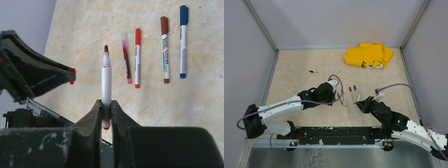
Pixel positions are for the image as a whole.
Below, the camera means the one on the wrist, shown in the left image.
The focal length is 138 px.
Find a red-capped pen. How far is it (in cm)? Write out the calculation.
Position in the image: (137, 57)
Endpoints: (137, 88), (138, 28)
Span in the image = √((138 − 137)² + (88 − 28)²) = 60 px
True span ≈ 14.1 cm
Distance from the camera = focal length × true span ÷ span in the image = 138 × 14.1 ÷ 60 = 32.4 cm
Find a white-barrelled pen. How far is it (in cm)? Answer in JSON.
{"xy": [106, 77], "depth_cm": 12.0}
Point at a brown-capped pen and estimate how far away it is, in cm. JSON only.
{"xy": [165, 48], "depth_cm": 26.8}
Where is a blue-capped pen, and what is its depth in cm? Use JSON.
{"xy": [183, 40], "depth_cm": 24.7}
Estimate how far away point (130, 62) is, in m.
0.33
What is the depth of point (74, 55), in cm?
50.7
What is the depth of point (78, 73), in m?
0.47
